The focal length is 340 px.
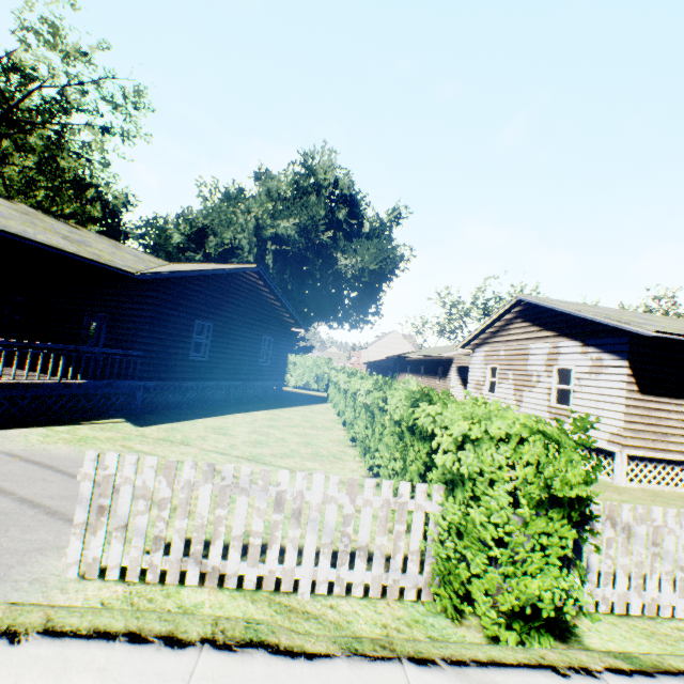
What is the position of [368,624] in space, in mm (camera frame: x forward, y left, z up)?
(3367, -258, -2783)

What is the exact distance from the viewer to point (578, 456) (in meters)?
3.30

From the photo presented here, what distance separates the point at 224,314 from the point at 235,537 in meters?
12.9

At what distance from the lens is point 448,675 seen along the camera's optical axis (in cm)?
279

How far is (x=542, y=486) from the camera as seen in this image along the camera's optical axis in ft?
10.8

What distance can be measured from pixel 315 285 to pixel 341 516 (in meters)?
32.5

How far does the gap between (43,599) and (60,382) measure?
310 inches

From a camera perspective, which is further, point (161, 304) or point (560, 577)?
point (161, 304)

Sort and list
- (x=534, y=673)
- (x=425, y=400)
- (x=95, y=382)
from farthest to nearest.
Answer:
(x=95, y=382) → (x=425, y=400) → (x=534, y=673)

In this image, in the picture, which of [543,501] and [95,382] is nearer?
[543,501]

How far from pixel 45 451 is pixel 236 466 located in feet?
12.4

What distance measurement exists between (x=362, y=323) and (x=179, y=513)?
43.3m

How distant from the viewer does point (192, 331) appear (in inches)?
538

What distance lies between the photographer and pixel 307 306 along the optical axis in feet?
146

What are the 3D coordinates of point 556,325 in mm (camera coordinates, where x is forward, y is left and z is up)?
(13664, -8561, 662)

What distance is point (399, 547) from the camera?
3.74 meters

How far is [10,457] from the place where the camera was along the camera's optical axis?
251 inches

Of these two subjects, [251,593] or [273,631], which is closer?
[273,631]

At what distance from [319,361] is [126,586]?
25469 millimetres

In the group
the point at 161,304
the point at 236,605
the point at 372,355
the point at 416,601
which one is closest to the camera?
the point at 236,605

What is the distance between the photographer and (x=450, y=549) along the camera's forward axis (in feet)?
11.5

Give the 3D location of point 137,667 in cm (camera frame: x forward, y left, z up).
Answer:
(251, 150, -239)

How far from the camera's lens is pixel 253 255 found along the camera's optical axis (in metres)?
36.4
